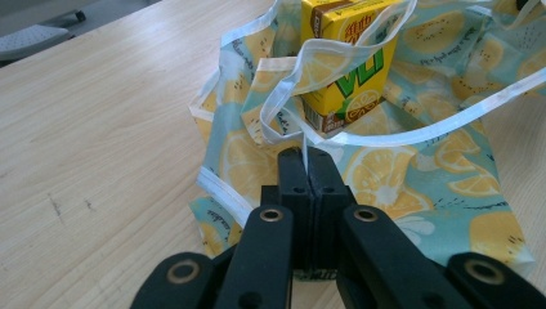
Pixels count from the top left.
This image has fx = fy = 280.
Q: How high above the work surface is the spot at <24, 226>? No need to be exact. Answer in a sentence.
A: Its height is 0 mm.
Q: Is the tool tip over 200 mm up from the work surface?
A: no
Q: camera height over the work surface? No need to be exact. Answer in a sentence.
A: The camera is at 194 mm.
